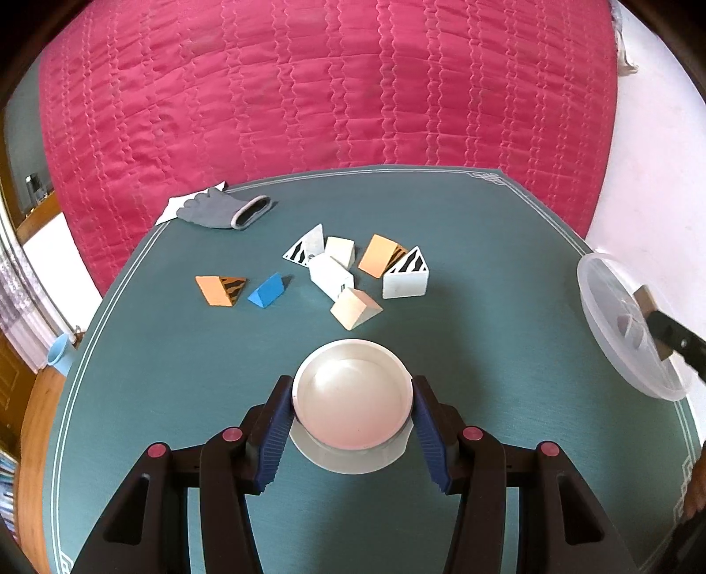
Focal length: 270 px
true distance the point at (332, 504) to the point at (520, 206): 51 centimetres
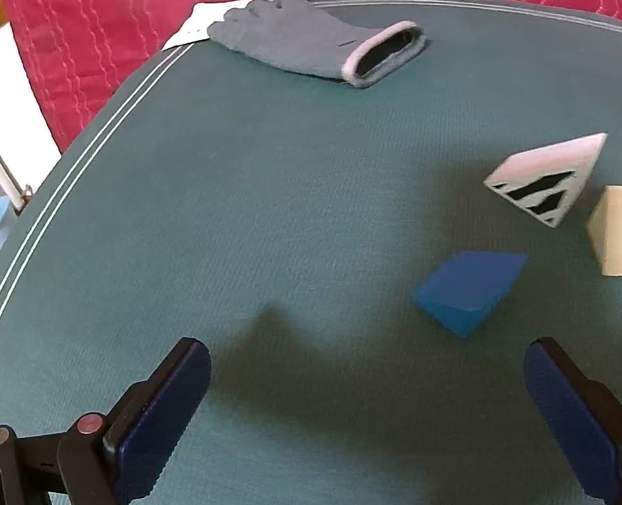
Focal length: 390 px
true distance the point at (295, 54) to the point at (364, 205): 15 centimetres
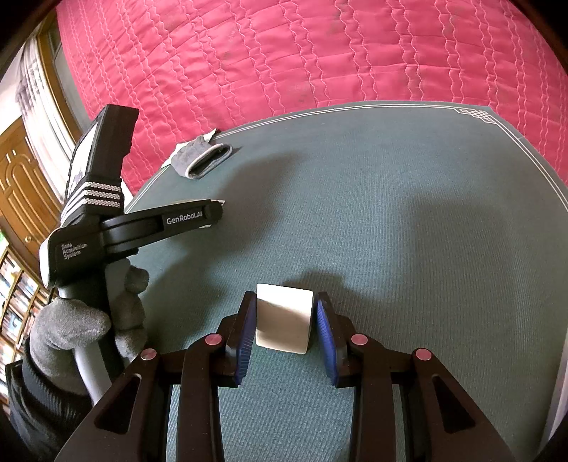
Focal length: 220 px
true distance the point at (430, 292) to the point at (436, 202): 8 centimetres
